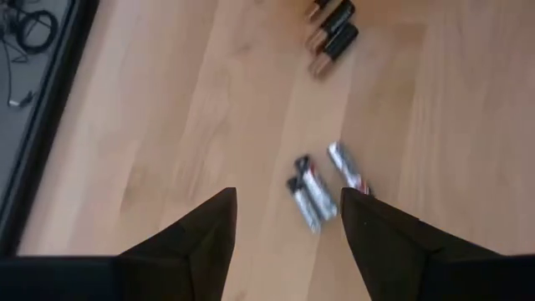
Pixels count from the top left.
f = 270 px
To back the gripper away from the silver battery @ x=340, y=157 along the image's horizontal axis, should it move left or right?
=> left
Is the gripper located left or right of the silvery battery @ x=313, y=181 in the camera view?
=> left
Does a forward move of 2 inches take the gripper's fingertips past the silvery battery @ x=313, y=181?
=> no
